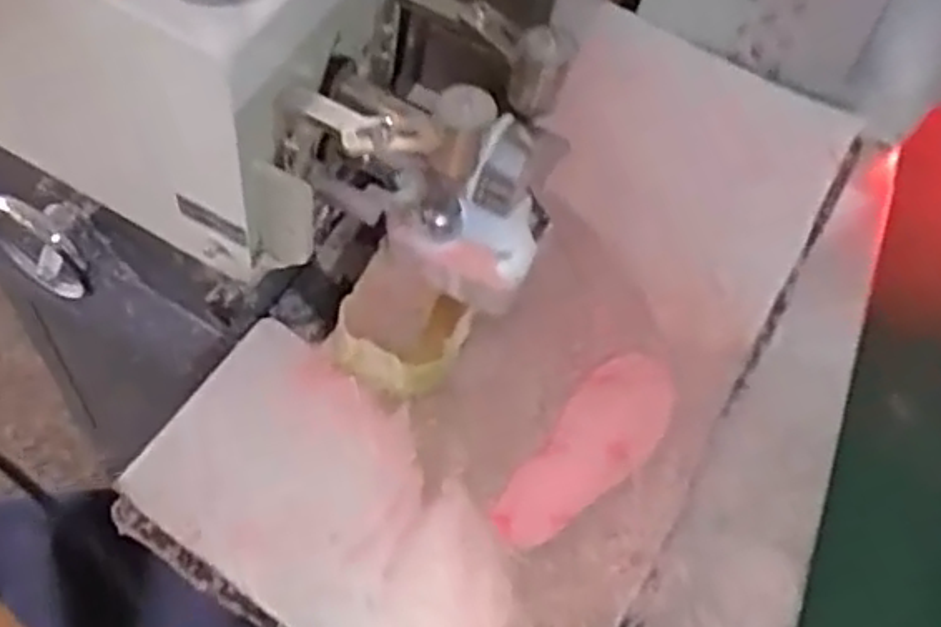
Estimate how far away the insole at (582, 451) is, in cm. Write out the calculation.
Edge pixels: (658, 360), (516, 550)
True size: about 15.1 cm
Apparent size = sqrt((658 - 516)^2 + (550 - 360)^2) = 237 px
Focal length: about 940 px
Depth = focal length * true size / apparent size = 940 * 15.1 / 237 = 59.9 cm
